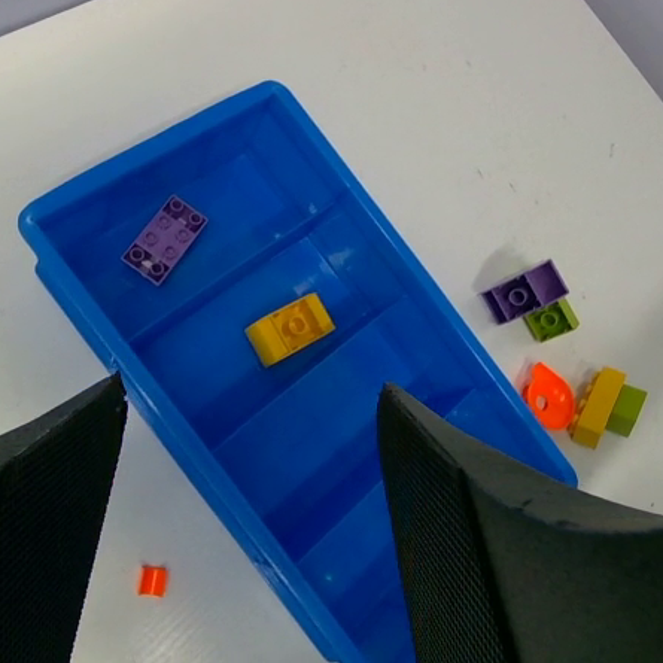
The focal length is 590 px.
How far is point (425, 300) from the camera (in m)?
0.394
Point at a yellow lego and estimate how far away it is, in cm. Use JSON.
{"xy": [300, 324], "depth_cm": 42.2}
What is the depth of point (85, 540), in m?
0.122
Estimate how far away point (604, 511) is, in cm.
7.0
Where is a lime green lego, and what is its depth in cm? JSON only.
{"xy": [556, 321], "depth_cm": 49.3}
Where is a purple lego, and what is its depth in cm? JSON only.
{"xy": [169, 236], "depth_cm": 40.7}
